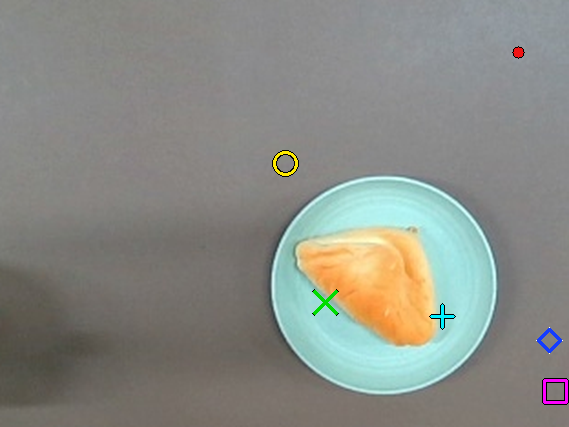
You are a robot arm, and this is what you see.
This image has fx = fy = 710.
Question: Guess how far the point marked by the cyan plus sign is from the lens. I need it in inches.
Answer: 24.4

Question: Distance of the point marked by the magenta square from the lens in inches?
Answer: 24.7

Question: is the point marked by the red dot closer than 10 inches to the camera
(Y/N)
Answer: N

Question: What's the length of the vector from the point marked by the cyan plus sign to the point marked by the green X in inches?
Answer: 4.2

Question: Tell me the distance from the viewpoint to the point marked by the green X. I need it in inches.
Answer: 25.1

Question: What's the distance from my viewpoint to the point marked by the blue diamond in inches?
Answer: 24.5

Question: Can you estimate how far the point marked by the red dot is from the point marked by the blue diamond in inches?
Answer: 10.2

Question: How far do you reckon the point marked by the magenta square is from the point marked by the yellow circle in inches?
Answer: 12.9

